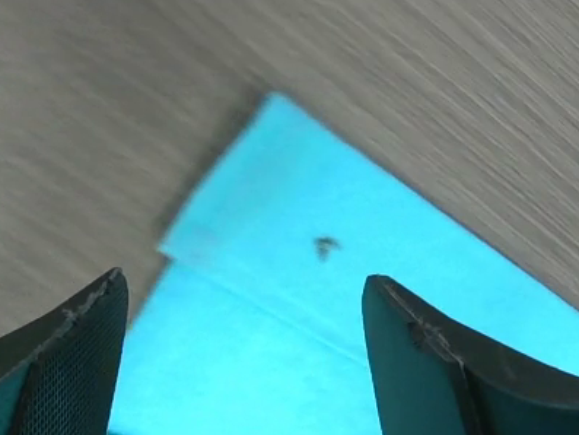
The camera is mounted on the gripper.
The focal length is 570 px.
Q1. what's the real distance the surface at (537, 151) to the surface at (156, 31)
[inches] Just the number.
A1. 7.6

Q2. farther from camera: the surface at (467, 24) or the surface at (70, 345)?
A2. surface at (467, 24)

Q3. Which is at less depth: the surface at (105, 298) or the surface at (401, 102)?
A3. surface at (105, 298)

